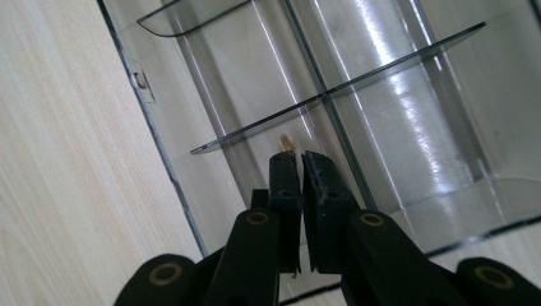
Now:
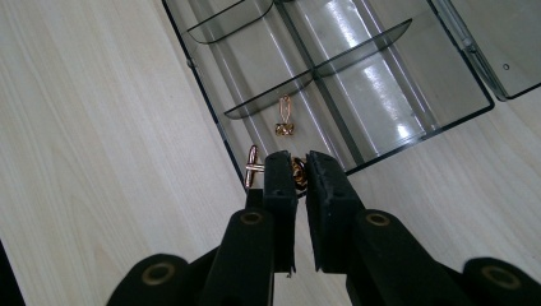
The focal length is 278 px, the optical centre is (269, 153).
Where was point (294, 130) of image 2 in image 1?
hidden
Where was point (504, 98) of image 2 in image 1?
out of view
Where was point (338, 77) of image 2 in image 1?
[357, 97]
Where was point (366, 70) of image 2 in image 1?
[399, 90]
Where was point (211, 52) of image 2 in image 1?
[179, 49]
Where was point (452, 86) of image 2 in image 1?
[522, 120]
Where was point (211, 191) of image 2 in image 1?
[179, 240]
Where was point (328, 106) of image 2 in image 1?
[340, 138]
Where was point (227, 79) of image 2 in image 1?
[201, 90]
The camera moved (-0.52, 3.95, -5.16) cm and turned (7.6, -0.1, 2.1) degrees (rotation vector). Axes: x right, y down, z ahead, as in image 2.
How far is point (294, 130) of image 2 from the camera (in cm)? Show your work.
Match in image 1: hidden, so can't triangulate
Depth ≈ 18.2 cm
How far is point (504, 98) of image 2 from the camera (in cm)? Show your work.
Match in image 1: out of view, so can't triangulate
Depth ≈ 12.9 cm
